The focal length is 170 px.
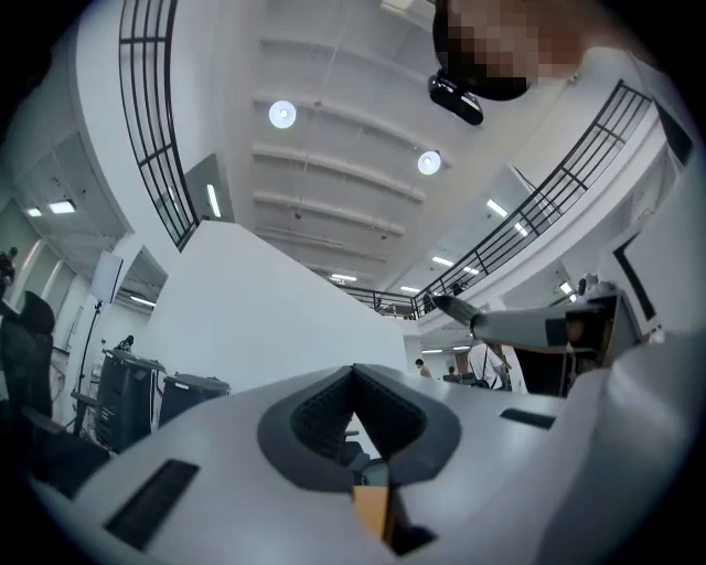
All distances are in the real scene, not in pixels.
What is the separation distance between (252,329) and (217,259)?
1376 mm

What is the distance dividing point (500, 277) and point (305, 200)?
232.03 inches

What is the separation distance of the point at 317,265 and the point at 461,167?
6.791 meters

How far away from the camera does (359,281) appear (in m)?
8.391

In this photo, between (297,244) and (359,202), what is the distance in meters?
2.958

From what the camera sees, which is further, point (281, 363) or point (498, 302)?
point (498, 302)

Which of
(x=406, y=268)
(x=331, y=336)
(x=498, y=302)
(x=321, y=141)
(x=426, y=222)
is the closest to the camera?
(x=331, y=336)

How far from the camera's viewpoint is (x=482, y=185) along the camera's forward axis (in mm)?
3614

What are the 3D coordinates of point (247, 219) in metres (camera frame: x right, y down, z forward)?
(-3.464, -2.063, 4.819)

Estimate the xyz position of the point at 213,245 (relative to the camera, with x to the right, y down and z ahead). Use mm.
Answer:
(-2476, -635, 2440)

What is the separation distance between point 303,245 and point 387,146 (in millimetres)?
4640

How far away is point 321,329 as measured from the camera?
8.206 feet

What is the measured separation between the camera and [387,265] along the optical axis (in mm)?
7706

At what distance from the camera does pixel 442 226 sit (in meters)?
5.028

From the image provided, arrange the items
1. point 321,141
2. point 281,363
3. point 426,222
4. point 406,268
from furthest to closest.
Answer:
point 406,268, point 426,222, point 321,141, point 281,363

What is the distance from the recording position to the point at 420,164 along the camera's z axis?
3585 mm

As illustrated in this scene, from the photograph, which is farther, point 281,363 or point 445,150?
point 445,150

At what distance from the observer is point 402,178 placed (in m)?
4.668

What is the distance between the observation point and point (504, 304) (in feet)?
10.162

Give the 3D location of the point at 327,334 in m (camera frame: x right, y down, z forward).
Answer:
(-0.385, 0.838, 2.491)

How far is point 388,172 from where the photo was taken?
4.527 m

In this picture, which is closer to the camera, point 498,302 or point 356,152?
point 498,302

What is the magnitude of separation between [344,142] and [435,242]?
4.247 meters
